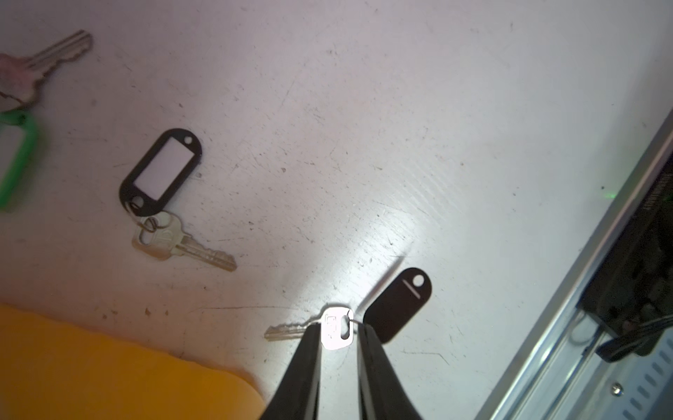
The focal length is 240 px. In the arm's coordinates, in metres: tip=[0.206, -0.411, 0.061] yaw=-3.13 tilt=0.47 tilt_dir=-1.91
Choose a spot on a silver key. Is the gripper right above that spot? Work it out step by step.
Silver key: at (337, 327)
Going straight down, the gripper lands at: (323, 292)
Offset right in the picture ≈ 0.009 m
Offset up in the picture ≈ -0.021 m
Picture right, in the arm's axes = (cos(yaw), sin(yaw)) = (cos(-3.13), sin(-3.13)) = (-1.000, -0.012)
Picture up, in the arm's axes = (-sin(yaw), cos(yaw)) = (0.012, -1.000)
Move = offset right × picture right + offset up × picture up = 0.009 × (-1.000, -0.012) + (-0.021) × (0.012, -1.000) = (-0.009, 0.021) m
Target = tip + move = (0.206, -0.411) + (-0.009, 0.021) = (0.197, -0.390) m
Length of the move = √((-0.009)² + 0.021²) = 0.023 m
Lined up (within 0.02 m)? 0.023 ≥ 0.02, so no
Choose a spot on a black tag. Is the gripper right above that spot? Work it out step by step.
Black tag: at (398, 303)
Going straight down, the gripper lands at: (323, 292)
Offset right in the picture ≈ 0.049 m
Offset up in the picture ≈ -0.011 m
Picture right, in the arm's axes = (cos(yaw), sin(yaw)) = (cos(-3.13), sin(-3.13)) = (-1.000, -0.012)
Picture up, in the arm's axes = (-sin(yaw), cos(yaw)) = (0.012, -1.000)
Move = offset right × picture right + offset up × picture up = 0.049 × (-1.000, -0.012) + (-0.011) × (0.012, -1.000) = (-0.049, 0.010) m
Target = tip + move = (0.206, -0.411) + (-0.049, 0.010) = (0.157, -0.401) m
Length of the move = √((-0.049)² + 0.010²) = 0.050 m
Lined up (within 0.02 m)? 0.050 ≥ 0.02, so no
